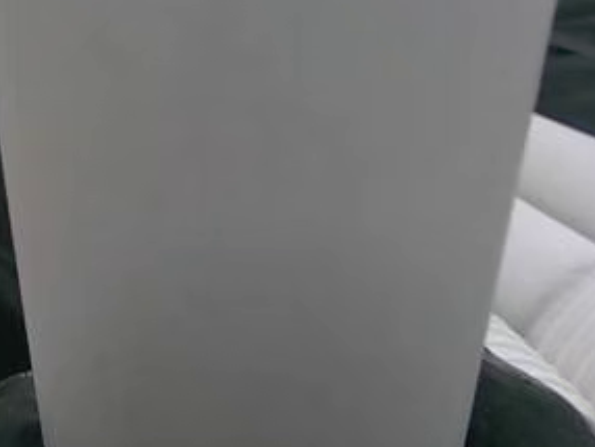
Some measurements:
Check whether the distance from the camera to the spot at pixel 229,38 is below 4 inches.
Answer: Yes.
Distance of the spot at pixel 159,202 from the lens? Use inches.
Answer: About 2.1 inches.
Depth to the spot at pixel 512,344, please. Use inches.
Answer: About 6.8 inches.
